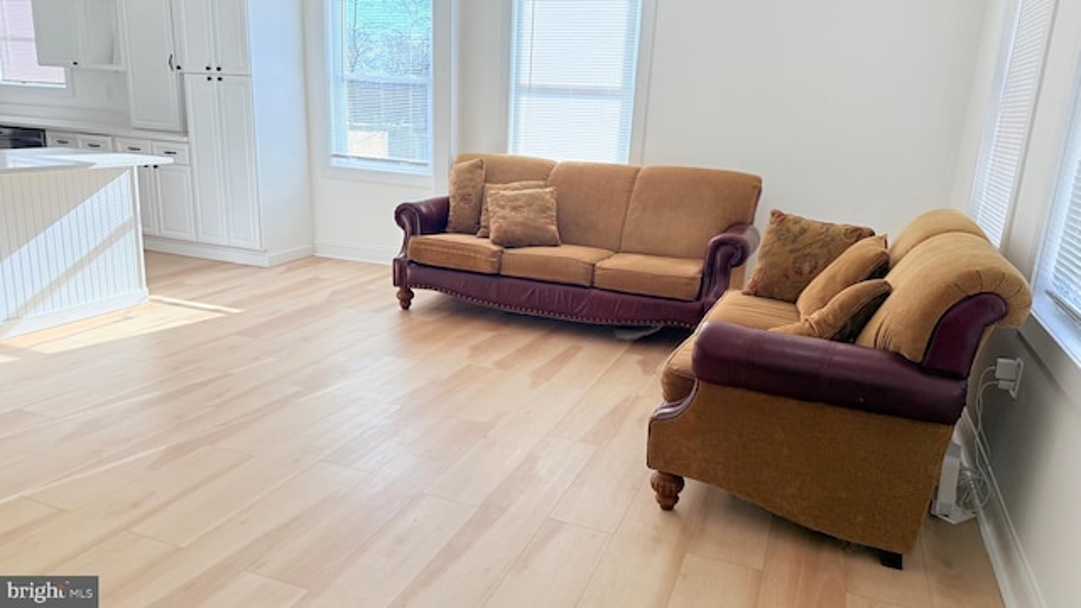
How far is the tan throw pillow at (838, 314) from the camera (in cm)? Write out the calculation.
Opposite edges: (783, 333), (884, 279)
Physical size ≈ 35.6 cm
Size in the image = √((884 - 783)² + (333 - 279)²) = 115 px
Focal length ≈ 750 px
Distance = focal length × physical size / size in the image = 750 × 35.6 / 115 = 232.2 cm
